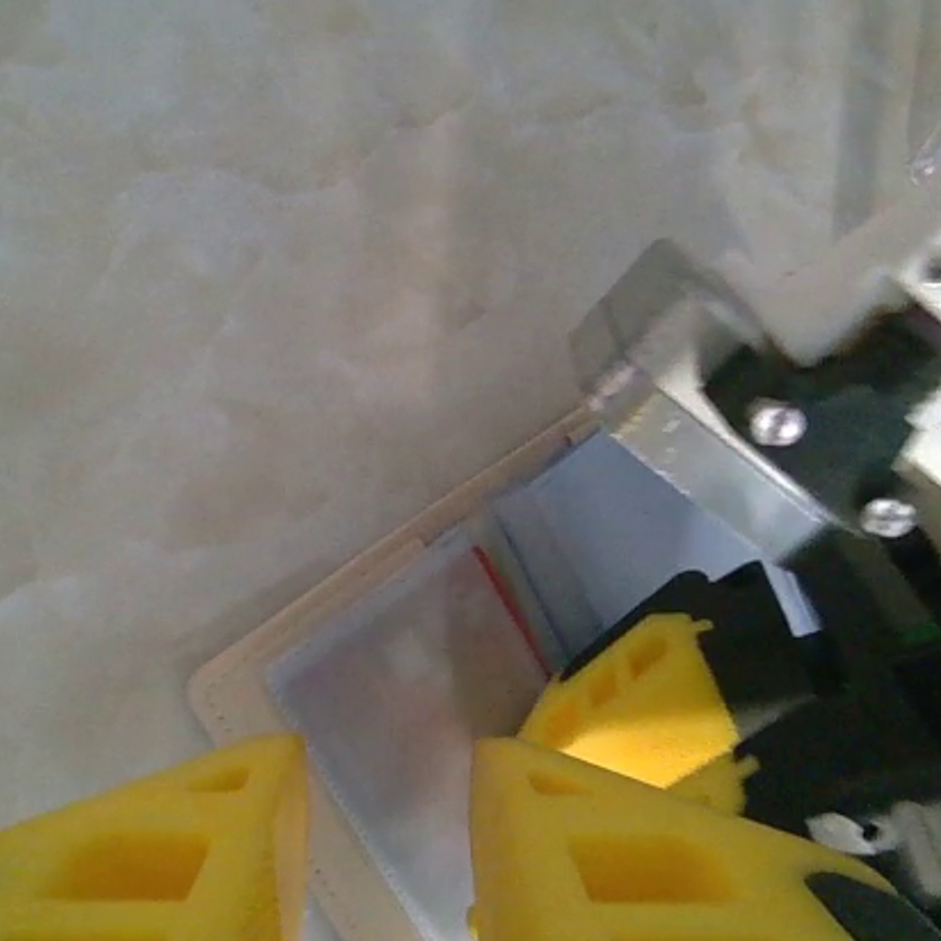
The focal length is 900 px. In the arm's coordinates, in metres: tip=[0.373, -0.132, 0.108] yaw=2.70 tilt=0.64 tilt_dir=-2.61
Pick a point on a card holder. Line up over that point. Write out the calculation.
Card holder: pixel (266, 665)
Going straight down, the gripper lands at: (205, 651)
Error right in the picture: about 0.012 m
Error up in the picture: about -0.003 m
Picture right, in the arm's axes = (cos(yaw), sin(yaw)) = (cos(2.70), sin(2.70)) = (-0.904, 0.427)
Picture up, in the arm's axes = (-sin(yaw), cos(yaw)) = (-0.427, -0.904)
Move = error right * picture right + error up * picture up = 0.012 * (-0.904, 0.427) + (-0.003) * (-0.427, -0.904) = (-0.010, 0.008) m
Goal = tip + move = (0.373, -0.132) + (-0.010, 0.008) = (0.363, -0.124) m
Distance to move = sqrt((-0.010)^2 + 0.008^2) = 0.013 m
Lined up before the move (within 0.02 m)? 0.013 < 0.02, so yes
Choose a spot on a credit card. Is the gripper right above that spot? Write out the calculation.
Credit card: pixel (508, 592)
Going straight down, the gripper lands at: (205, 651)
Error right in the picture: about 0.067 m
Error up in the picture: about 0.011 m
Picture right, in the arm's axes = (cos(yaw), sin(yaw)) = (cos(2.70), sin(2.70)) = (-0.904, 0.427)
Picture up, in the arm's axes = (-sin(yaw), cos(yaw)) = (-0.427, -0.904)
Move = error right * picture right + error up * picture up = 0.067 * (-0.904, 0.427) + 0.011 * (-0.427, -0.904) = (-0.065, 0.019) m
Goal = tip + move = (0.373, -0.132) + (-0.065, 0.019) = (0.308, -0.113) m
Distance to move = sqrt((-0.065)^2 + 0.019^2) = 0.068 m
Lined up (within 0.02 m)? 0.068 >= 0.02, so no
